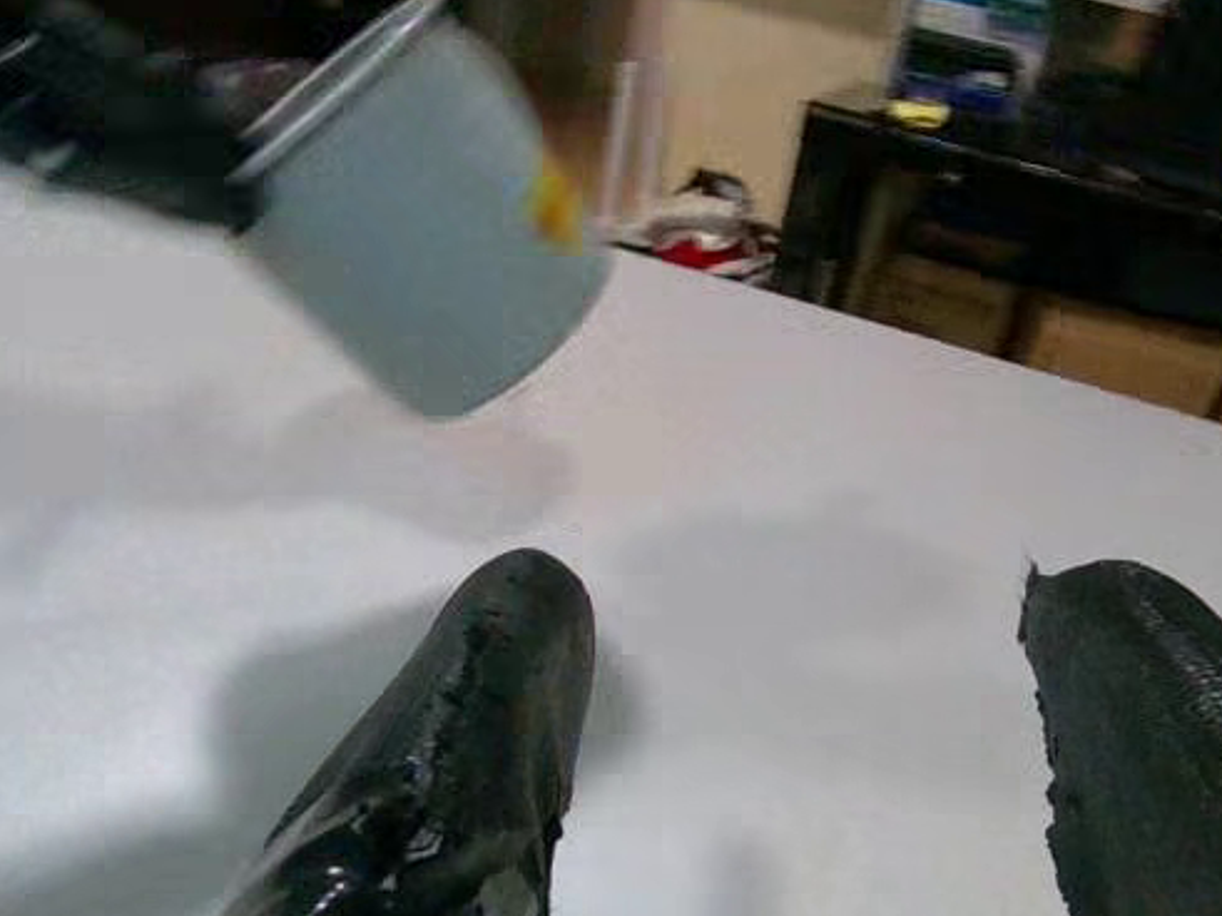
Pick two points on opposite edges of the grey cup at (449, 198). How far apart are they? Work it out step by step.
Physical span: about 7.9 cm
Edge pixels: (312, 314), (538, 123)
Apparent span = sqrt((538 - 312)^2 + (314 - 123)^2) = 296 px
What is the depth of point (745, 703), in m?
0.294
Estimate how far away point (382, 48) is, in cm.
23.2
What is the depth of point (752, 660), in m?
0.313
